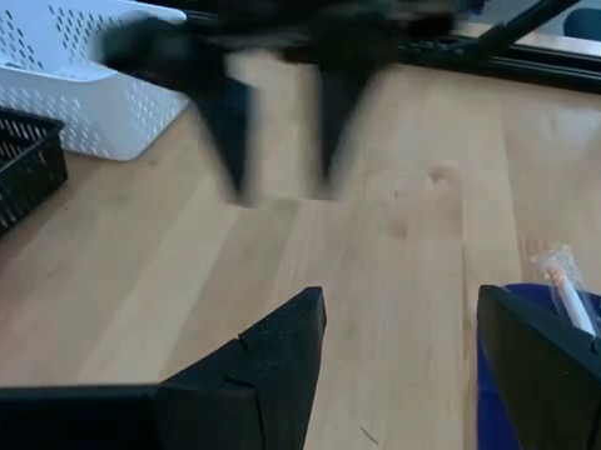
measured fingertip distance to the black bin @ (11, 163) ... 0.314 metres
